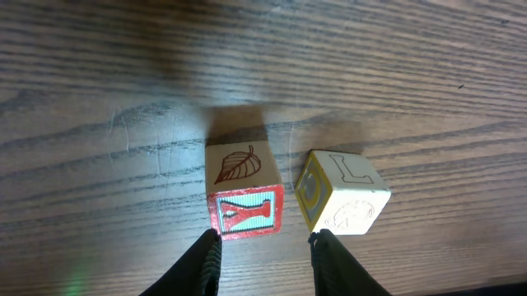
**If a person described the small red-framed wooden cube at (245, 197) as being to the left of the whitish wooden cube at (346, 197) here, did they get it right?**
Yes.

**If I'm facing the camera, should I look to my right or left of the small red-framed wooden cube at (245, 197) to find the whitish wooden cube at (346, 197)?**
Left.

